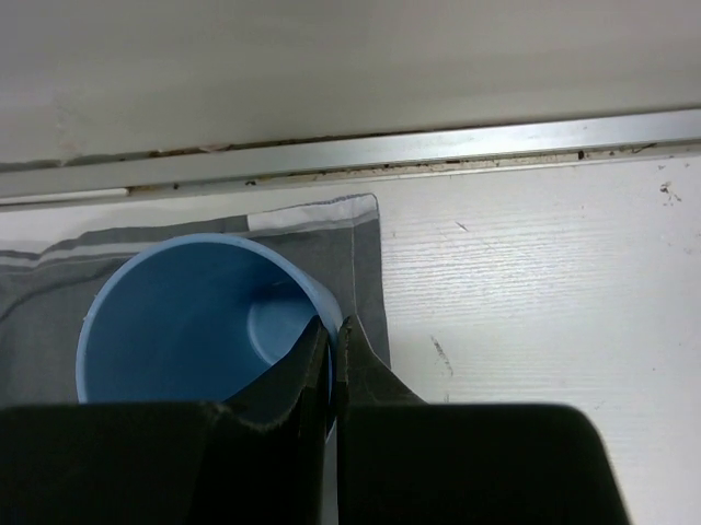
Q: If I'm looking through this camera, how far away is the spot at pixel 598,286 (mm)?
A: Estimated at 279 millimetres.
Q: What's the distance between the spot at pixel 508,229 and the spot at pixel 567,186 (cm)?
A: Estimated: 5.0 centimetres.
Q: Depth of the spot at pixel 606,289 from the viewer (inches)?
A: It's about 10.9 inches away.
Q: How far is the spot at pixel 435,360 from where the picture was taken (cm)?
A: I'd estimate 28.5 centimetres.
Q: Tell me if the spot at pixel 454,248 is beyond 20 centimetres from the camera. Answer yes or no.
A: Yes
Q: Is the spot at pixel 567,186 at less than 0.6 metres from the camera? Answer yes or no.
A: Yes
